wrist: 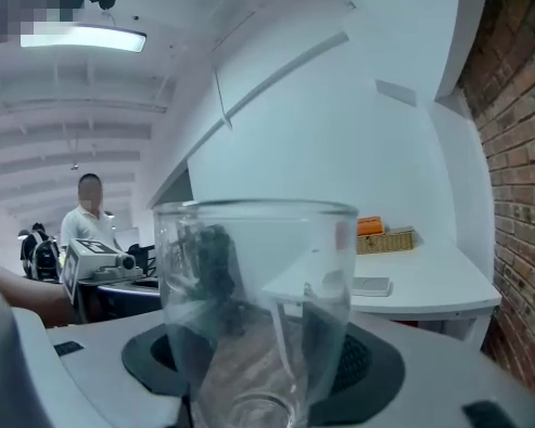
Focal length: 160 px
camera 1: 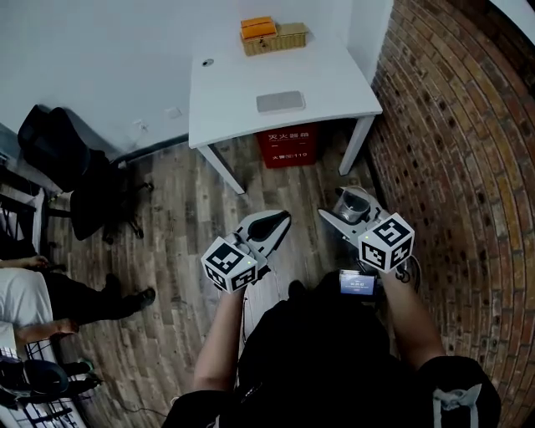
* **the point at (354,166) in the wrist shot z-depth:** 888 millimetres
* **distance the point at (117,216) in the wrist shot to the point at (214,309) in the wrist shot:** 6839 millimetres
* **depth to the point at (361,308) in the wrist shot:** 400 millimetres
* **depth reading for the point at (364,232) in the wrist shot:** 790 millimetres
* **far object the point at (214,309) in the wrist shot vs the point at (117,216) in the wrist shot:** the point at (117,216) in the wrist shot
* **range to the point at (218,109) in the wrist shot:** 1486 millimetres
